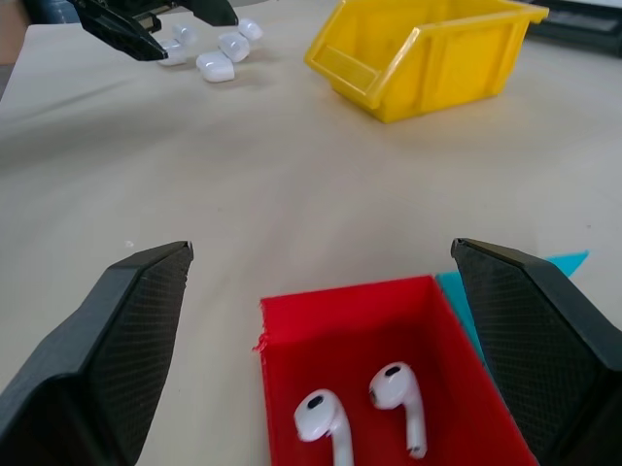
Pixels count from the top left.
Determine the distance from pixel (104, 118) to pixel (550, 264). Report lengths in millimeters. 374 mm
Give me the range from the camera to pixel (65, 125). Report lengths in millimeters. 338 mm
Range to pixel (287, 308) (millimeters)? 161 mm
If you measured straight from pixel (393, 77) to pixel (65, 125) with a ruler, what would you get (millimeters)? 288 mm
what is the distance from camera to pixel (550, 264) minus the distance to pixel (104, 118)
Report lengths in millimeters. -270 mm
